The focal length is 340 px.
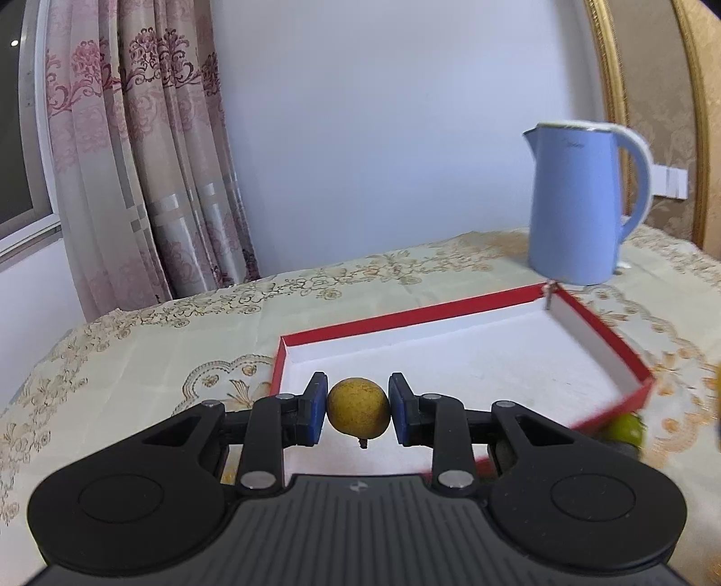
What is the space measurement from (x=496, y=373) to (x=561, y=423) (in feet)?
0.273

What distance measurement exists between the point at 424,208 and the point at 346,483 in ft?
3.655

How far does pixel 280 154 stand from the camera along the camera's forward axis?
112.5 centimetres

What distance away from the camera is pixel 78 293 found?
711 mm

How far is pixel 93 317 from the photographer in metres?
0.725

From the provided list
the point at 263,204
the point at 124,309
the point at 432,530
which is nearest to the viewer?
the point at 432,530

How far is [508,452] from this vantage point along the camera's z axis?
0.069 meters

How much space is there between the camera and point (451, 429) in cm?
8.1

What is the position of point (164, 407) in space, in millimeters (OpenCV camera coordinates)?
(-213, 119, 315)

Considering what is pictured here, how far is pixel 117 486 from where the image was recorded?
0.156ft

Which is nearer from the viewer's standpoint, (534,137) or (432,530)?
(432,530)

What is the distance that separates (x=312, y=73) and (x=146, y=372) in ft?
3.433

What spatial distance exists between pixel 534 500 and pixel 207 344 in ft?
1.442

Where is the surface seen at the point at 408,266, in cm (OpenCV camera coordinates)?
(8.3, -5.4, 54.8)

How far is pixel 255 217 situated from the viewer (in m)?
1.259

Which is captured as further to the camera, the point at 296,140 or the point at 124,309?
the point at 296,140

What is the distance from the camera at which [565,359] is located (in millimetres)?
288
